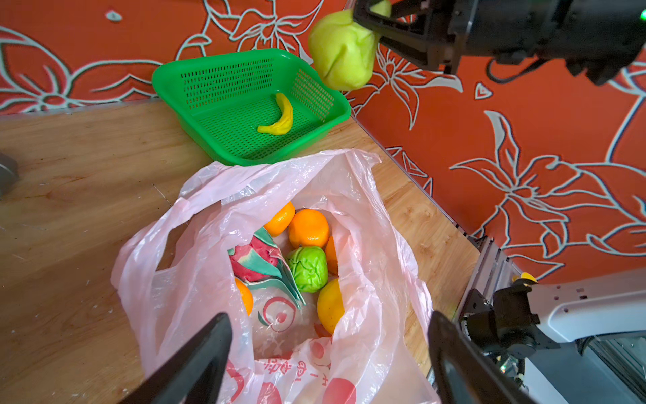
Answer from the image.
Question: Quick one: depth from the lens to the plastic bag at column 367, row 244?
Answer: 14.8 inches

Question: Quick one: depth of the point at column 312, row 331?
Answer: 13.9 inches

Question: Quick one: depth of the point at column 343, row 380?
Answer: 9.6 inches

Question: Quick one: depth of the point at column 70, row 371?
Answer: 9.6 inches

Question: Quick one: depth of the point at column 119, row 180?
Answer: 14.4 inches

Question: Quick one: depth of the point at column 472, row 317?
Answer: 17.5 inches

